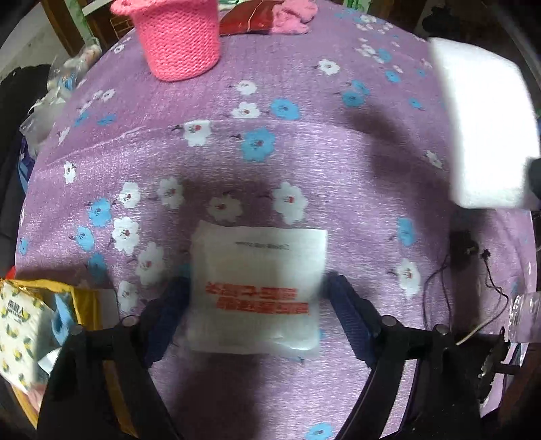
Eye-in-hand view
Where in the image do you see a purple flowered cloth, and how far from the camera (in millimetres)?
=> (338,152), 126 mm
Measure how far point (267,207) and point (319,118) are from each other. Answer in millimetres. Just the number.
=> 84
